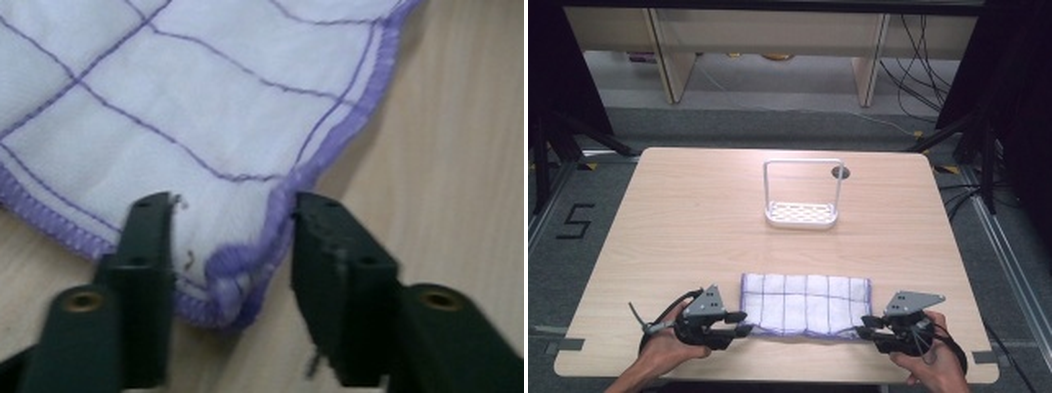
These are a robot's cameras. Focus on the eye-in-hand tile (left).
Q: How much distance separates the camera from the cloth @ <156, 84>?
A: 138 mm
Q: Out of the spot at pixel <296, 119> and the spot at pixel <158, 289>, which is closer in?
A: the spot at pixel <158, 289>
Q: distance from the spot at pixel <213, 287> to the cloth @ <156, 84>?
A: 75 mm
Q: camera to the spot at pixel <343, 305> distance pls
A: 72 mm
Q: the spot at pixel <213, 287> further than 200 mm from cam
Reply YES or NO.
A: NO
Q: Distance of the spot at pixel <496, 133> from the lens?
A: 190 mm
